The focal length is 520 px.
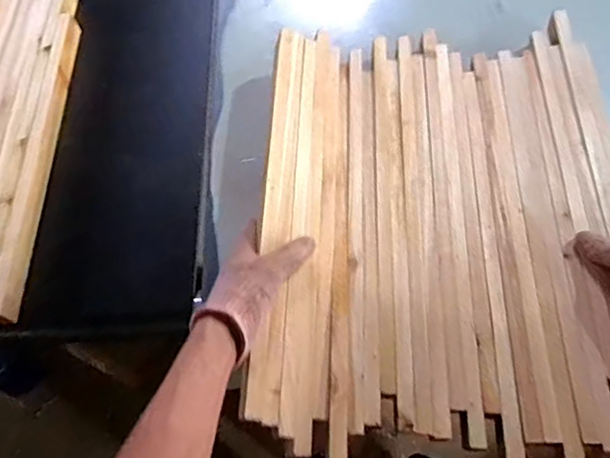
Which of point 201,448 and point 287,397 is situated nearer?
point 201,448

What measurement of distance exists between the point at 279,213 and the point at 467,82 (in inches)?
12.41

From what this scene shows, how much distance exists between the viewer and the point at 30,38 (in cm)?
74.7

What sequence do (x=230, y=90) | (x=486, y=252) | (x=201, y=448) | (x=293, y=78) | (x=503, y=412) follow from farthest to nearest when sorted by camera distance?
(x=230, y=90), (x=293, y=78), (x=486, y=252), (x=503, y=412), (x=201, y=448)

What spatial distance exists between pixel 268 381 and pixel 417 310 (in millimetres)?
174

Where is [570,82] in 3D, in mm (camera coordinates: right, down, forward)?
(343, -190, 658)

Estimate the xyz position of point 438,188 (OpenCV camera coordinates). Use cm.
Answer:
(15.9, -5.0, 61.8)

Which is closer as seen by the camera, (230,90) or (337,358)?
(337,358)

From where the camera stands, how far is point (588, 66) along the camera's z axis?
659mm

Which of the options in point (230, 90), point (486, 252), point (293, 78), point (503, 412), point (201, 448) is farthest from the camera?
point (230, 90)

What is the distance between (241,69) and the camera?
0.752 meters

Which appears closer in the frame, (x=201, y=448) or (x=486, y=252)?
(x=201, y=448)

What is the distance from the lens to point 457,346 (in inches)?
21.51

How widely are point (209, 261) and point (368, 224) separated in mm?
198

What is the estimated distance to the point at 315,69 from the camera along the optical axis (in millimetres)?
667

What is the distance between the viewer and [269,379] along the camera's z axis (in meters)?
0.520

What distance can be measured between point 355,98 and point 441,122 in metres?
0.114

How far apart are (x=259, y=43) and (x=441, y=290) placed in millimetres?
458

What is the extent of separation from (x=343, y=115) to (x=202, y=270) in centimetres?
26.1

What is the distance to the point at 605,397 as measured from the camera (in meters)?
0.502

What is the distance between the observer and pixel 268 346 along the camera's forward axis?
0.530 m

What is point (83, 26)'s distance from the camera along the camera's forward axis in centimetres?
81.0

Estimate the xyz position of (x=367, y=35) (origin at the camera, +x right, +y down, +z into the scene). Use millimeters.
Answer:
(97, -301, 787)
